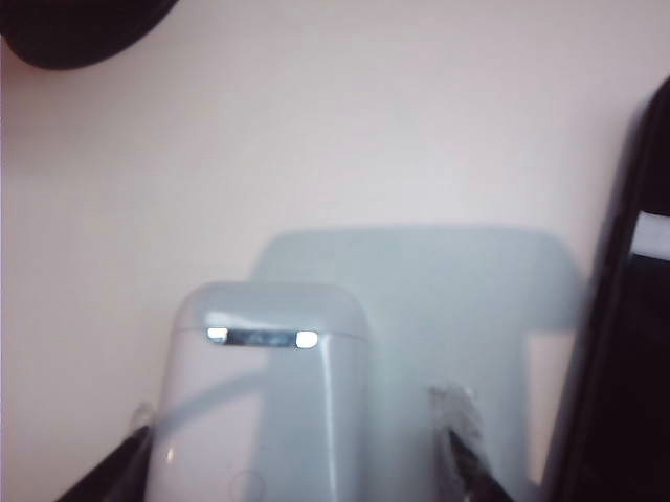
Input: From the camera's viewpoint, is the case at pixel (267, 402) closer in than pixel (84, 16)?
Output: Yes
Input: Okay, pixel (16, 46) versus pixel (138, 218): which one's closer to the camera?
Output: pixel (138, 218)
Input: Distance of pixel (175, 374) from the lens? In m, please. Number only.
Output: 0.100
Input: From the case at pixel (267, 402), how far is pixel (175, 374)? In m, please. Number only.
Output: 0.022
Input: Depth estimate for pixel (304, 410), please. In m, please. Number only.
Output: 0.093
Input: Give me the depth of pixel (160, 432). In m, please. Number only.
Output: 0.096
Input: What's the depth to pixel (587, 413)? In m, please. Number only.
Output: 0.094
